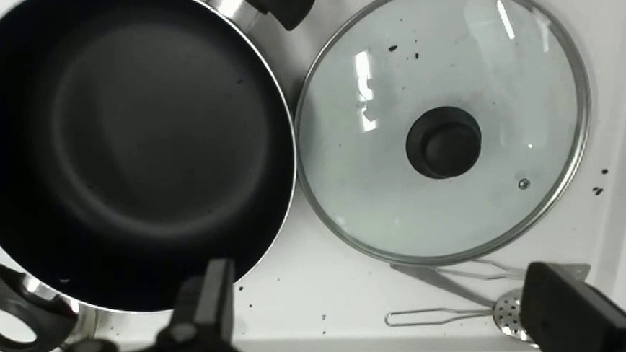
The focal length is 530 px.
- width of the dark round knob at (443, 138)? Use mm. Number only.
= 59
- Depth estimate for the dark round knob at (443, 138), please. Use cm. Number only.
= 42.5
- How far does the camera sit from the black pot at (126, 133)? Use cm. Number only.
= 47.9
